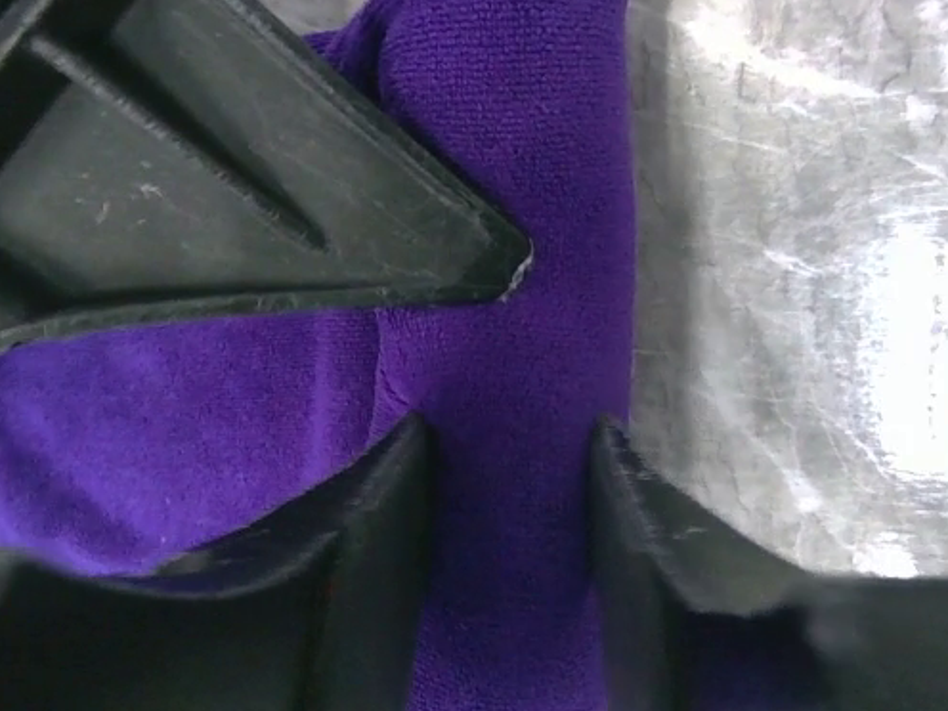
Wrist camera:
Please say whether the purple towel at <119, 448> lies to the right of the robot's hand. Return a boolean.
False
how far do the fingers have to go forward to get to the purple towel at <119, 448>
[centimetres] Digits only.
2.3
